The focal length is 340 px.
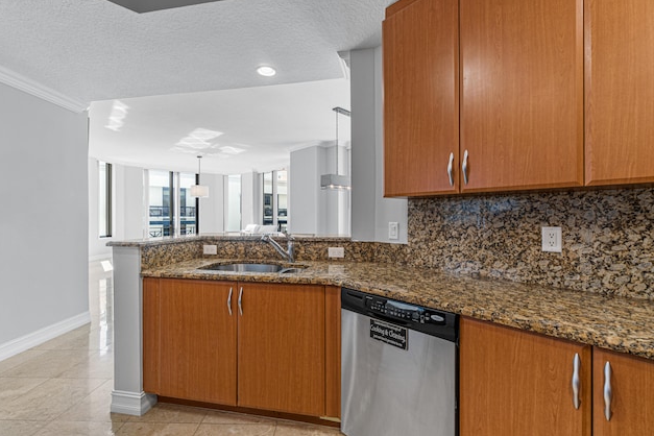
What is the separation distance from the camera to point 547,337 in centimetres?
108

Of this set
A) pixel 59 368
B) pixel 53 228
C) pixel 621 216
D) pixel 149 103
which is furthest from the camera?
pixel 149 103

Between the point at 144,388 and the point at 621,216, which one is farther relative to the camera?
the point at 144,388

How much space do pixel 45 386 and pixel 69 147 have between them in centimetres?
241

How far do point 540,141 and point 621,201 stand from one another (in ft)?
1.56

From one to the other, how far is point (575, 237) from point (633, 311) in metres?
0.43

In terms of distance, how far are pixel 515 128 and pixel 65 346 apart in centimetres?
396

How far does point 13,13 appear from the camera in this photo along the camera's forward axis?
6.87ft

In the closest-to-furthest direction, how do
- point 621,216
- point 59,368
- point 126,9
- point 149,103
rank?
point 621,216 < point 126,9 < point 59,368 < point 149,103

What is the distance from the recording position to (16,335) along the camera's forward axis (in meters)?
3.03

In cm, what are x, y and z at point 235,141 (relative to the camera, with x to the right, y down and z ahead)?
(-178, -149, 667)

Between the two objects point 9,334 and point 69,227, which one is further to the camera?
point 69,227

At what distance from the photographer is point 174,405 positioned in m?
2.20

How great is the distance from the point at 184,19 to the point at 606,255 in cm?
262

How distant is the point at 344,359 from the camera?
1781 mm

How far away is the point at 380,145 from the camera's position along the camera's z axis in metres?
2.44

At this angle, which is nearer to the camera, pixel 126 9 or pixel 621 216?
pixel 621 216

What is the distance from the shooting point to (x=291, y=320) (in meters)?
1.89

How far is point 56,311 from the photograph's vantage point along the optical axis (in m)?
3.47

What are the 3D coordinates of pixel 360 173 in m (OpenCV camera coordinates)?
(0.24, -0.32, 2.50)

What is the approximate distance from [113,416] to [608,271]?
2.76 m

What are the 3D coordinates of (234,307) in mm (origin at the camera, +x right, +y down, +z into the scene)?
(-532, 511, 1967)

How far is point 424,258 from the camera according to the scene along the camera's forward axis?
2.13 meters
